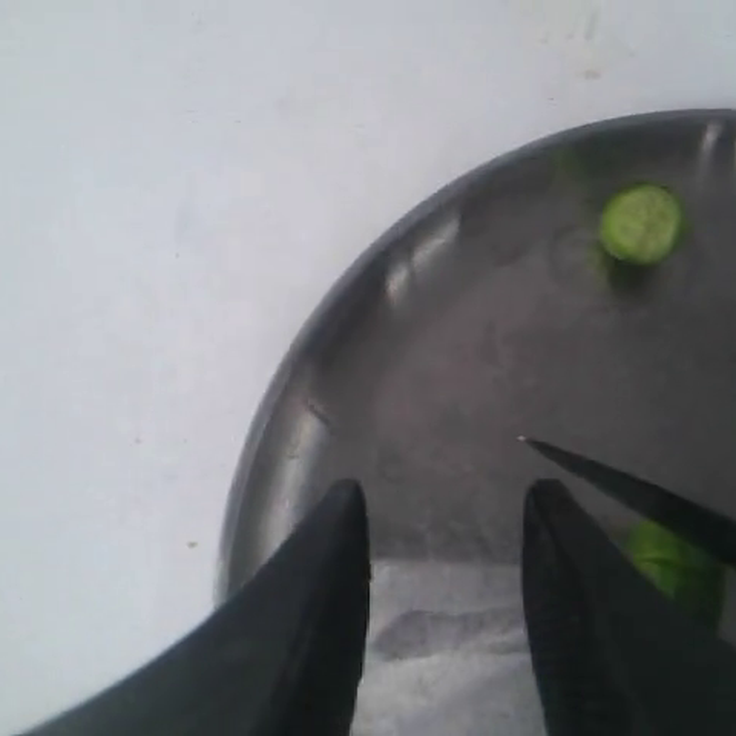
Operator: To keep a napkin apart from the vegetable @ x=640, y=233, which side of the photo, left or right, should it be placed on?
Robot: Left.
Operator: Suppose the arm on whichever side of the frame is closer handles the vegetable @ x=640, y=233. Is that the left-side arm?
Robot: No.
